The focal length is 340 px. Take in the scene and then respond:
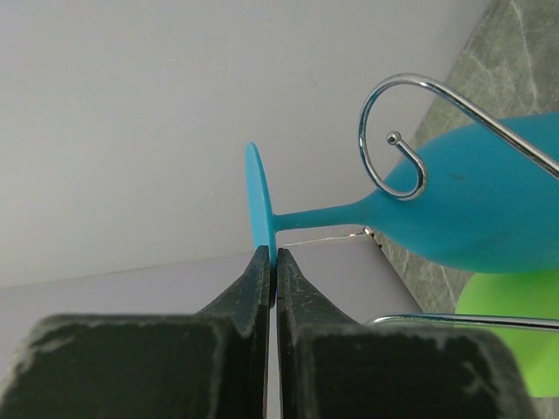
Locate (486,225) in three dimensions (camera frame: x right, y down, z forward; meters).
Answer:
(0.081, 0.005, 0.133)

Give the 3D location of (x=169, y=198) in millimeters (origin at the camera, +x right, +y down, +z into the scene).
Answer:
(-152, -18, 475)

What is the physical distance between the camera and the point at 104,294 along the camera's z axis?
503 mm

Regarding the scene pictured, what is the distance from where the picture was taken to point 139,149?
0.409 metres

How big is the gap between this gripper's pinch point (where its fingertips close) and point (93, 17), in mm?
300

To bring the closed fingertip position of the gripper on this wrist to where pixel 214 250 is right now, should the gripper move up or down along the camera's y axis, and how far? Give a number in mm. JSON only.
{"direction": "down", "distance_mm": 48}

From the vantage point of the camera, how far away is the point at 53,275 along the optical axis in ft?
1.630

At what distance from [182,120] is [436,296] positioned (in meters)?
0.460

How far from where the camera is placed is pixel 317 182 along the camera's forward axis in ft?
1.848

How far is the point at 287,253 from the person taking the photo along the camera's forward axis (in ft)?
0.442

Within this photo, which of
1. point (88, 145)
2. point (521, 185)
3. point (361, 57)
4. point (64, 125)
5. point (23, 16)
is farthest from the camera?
point (361, 57)

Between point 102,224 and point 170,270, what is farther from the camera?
point 170,270

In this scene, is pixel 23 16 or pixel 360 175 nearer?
pixel 23 16

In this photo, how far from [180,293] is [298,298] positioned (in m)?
0.478

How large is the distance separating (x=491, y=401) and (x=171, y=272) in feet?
1.853

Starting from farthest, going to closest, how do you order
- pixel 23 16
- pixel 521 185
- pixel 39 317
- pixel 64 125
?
pixel 39 317 → pixel 64 125 → pixel 23 16 → pixel 521 185

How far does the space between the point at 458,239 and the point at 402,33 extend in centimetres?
37.5

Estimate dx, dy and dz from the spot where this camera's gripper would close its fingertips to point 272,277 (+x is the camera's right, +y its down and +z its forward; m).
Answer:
(-0.003, 0.003, -0.038)

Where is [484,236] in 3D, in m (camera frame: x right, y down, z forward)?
(0.082, 0.010, 0.135)

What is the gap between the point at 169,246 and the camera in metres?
0.541

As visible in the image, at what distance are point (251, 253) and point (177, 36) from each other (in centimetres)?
38.1

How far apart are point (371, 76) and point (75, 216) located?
0.431 metres

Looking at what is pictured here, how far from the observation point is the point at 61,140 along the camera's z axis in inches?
14.62

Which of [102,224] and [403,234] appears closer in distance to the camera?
[403,234]

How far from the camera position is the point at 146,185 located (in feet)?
1.467

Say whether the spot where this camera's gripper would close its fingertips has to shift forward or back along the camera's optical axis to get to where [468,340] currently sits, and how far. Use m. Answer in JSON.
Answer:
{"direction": "back", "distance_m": 0.117}

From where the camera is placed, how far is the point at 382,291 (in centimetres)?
62.3
